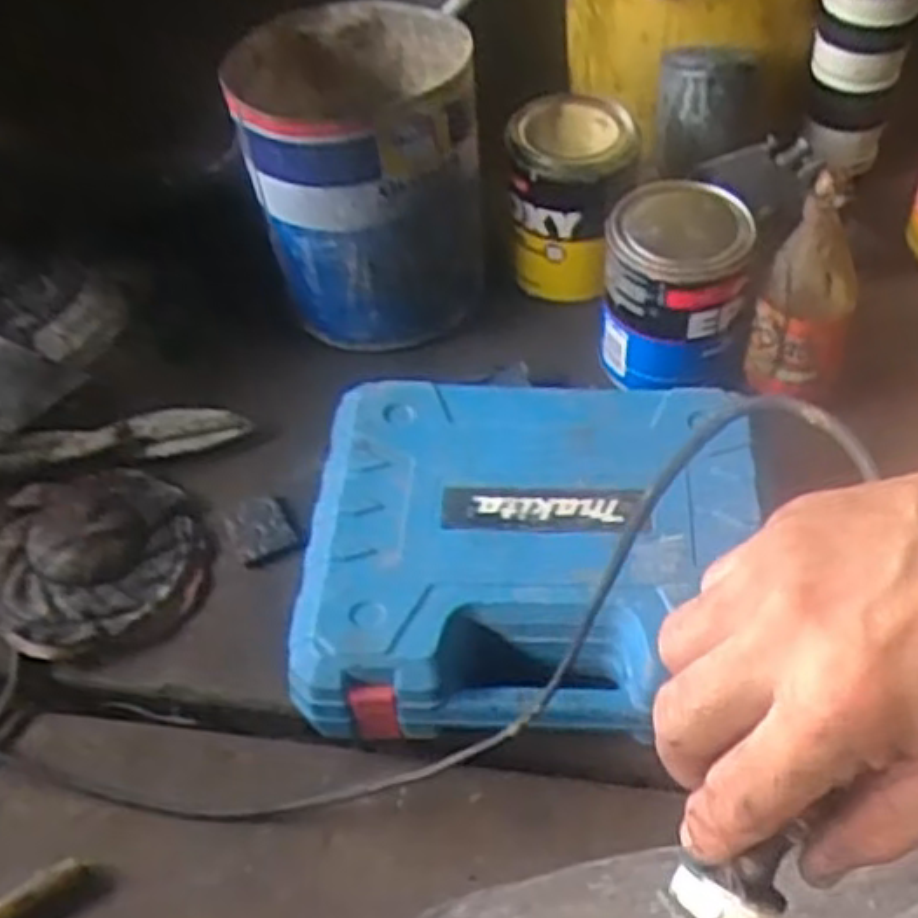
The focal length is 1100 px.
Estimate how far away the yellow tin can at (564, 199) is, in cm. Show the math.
Endpoints: (572, 94), (572, 304)
Real size ≈ 17.0 cm
Apparent size = 304 − 94 = 210 px
Distance from the camera = focal length × real size ÷ apparent size = 1100 × 17.0 ÷ 210 = 89.0 cm
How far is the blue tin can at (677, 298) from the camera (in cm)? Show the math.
Endpoints: (675, 180), (675, 388)
Real size ≈ 15.2 cm
Apparent size = 388 − 180 = 208 px
Distance from the camera = focal length × real size ÷ apparent size = 1100 × 15.2 ÷ 208 = 80.4 cm
